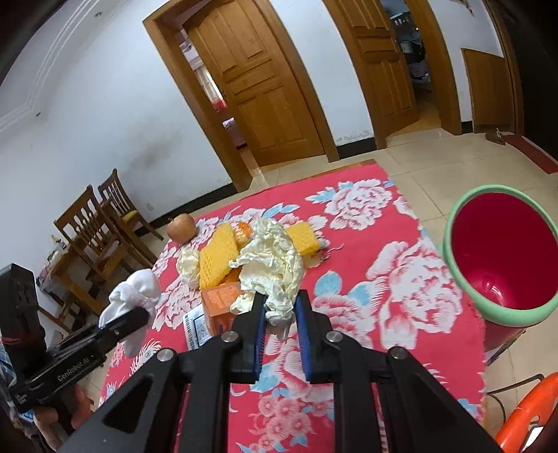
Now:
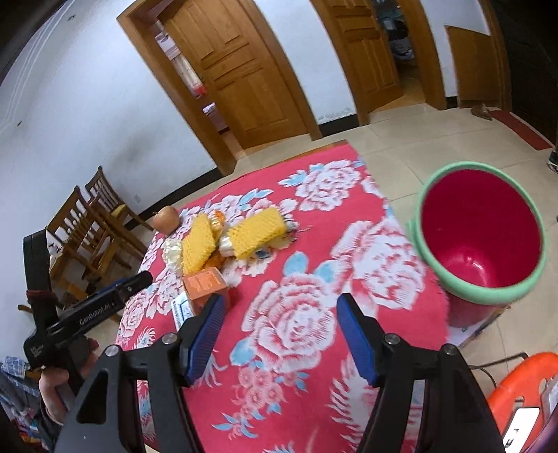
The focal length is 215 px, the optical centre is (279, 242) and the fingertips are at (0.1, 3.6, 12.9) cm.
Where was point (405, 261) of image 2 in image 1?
[443, 283]
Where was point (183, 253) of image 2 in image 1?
[200, 264]
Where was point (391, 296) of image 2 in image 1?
[430, 319]
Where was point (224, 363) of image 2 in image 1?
[242, 389]
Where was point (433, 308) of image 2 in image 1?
[471, 332]
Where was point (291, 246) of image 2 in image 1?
[322, 265]
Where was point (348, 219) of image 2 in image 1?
[383, 239]
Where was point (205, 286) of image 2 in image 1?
[228, 302]
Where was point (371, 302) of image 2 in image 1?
[410, 326]
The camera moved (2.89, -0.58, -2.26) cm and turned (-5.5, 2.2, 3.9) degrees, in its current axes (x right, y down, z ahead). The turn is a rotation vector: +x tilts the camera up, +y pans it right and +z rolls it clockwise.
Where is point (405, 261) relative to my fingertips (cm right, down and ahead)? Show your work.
Same point in image 1: (443, 283)
Lens distortion: too large to triangulate
Estimated depth ≈ 20.6 cm
Right of the camera ≈ 13.8 cm
Down from the camera ≈ 2.1 cm
Offset = (right, down, depth) - fingertips = (13.8, 2.1, 20.6) - (0.1, 3.6, 12.9) = (13.7, -1.5, 7.7) cm
Would closing now pinch that exact spot? no
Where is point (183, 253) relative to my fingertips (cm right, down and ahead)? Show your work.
Same point in image 1: (200, 264)
Lens distortion: small
Without the rotation = (200, 264) rotated by (5.5, -2.2, -3.9) degrees = (192, 249)
Shift in x = 192 - 183 = 9 px, too small to triangulate
Estimated depth ≈ 33.5 cm
Right of the camera ≈ -16.2 cm
Down from the camera ≈ 1.9 cm
Offset = (right, down, depth) - fingertips = (-16.2, 1.9, 33.5) - (0.1, 3.6, 12.9) = (-16.3, -1.7, 20.6) cm
Would closing now pinch that exact spot? no
